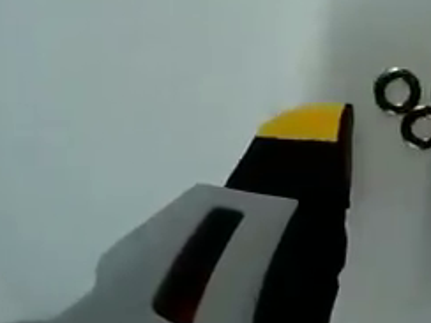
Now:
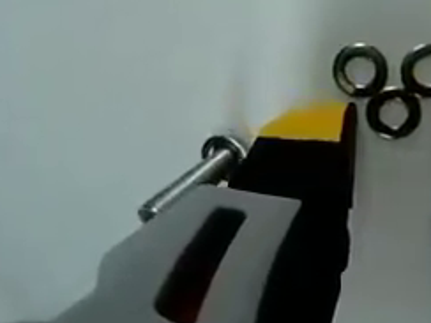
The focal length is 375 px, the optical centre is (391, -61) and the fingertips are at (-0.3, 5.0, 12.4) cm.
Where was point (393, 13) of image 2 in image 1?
[405, 34]
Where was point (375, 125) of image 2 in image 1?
[408, 137]
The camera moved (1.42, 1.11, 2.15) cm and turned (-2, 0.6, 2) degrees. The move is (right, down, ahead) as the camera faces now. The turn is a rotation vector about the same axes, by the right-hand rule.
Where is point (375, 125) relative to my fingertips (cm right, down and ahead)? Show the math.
Same point in image 1: (408, 137)
Lens distortion: too large to triangulate
Estimated depth ≈ 12.3 cm
Right of the camera ≈ -0.5 cm
Down from the camera ≈ 6.7 cm
Offset = (right, down, depth) - fingertips = (-0.5, 6.7, 12.3) - (-0.3, 5.0, 12.4) = (-0.2, 1.7, -0.1) cm
Between the fingers? maybe
